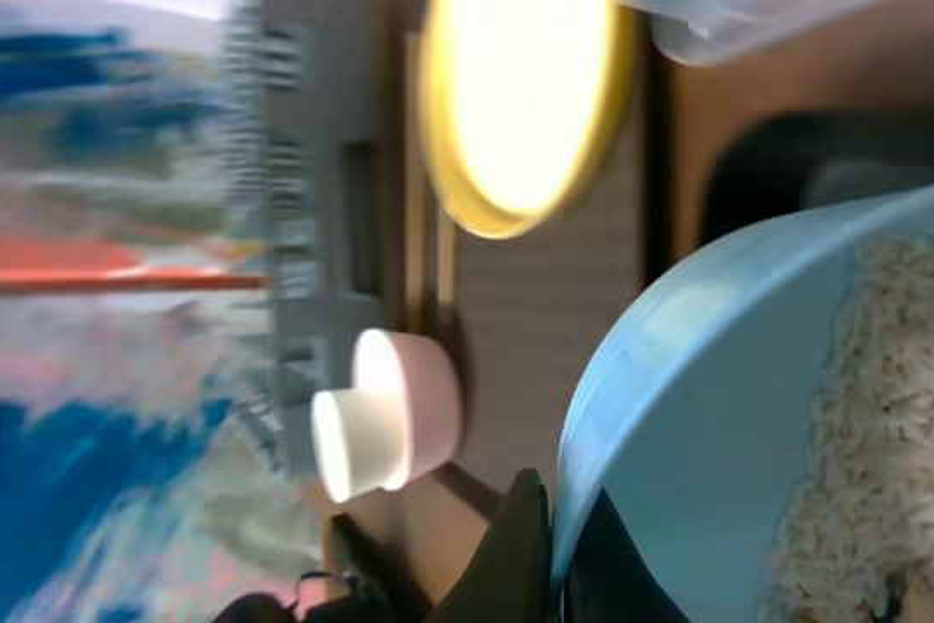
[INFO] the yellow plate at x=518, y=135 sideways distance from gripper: left 1.7 cm
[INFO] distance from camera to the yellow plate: 31.5 cm
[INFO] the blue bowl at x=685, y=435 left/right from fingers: right 2.7 cm
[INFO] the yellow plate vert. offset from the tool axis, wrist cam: up 2.9 cm
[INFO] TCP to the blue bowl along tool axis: 1.5 cm
